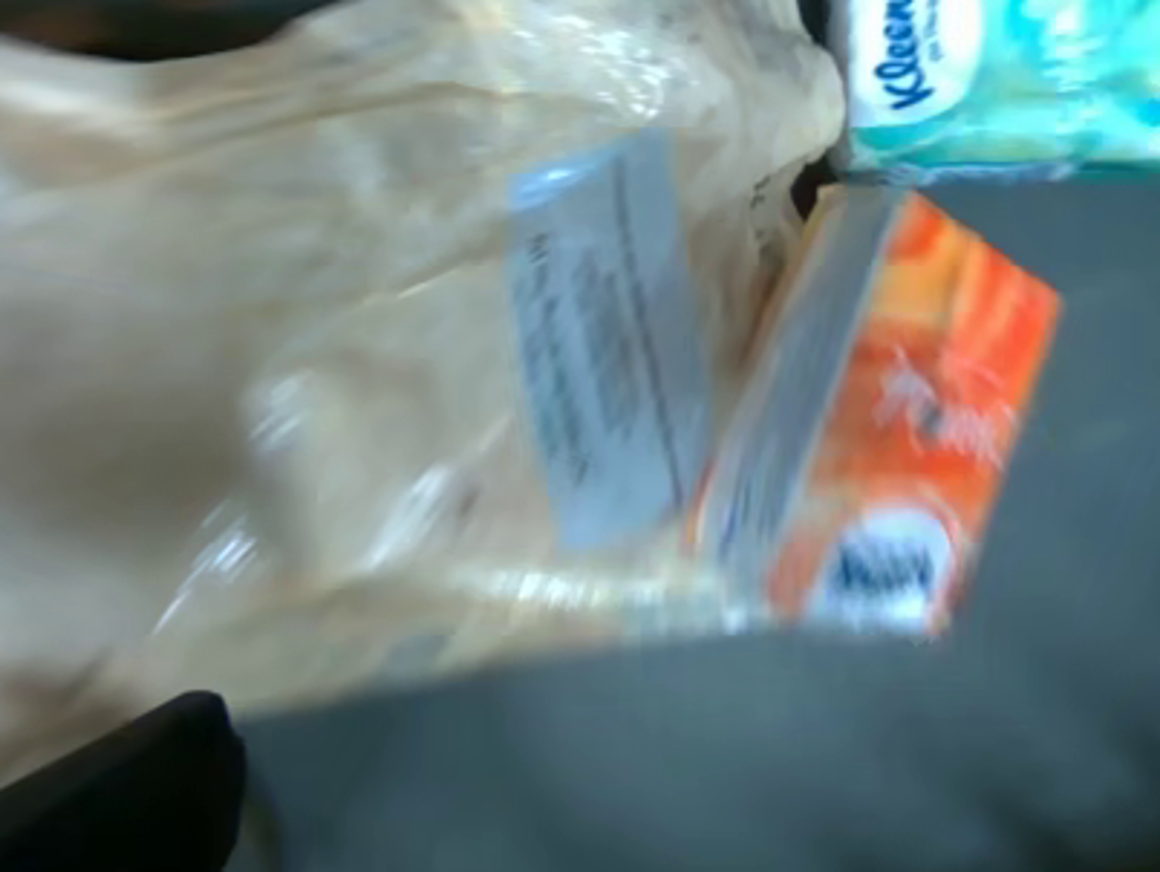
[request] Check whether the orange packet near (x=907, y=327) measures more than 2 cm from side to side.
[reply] Yes.
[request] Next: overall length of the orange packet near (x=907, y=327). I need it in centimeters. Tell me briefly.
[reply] The longest side of the orange packet near (x=907, y=327) is approximately 7.8 cm.
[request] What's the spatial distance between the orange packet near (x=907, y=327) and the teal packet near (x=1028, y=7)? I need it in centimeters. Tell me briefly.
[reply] The orange packet near (x=907, y=327) and the teal packet near (x=1028, y=7) are 6.9 cm apart.
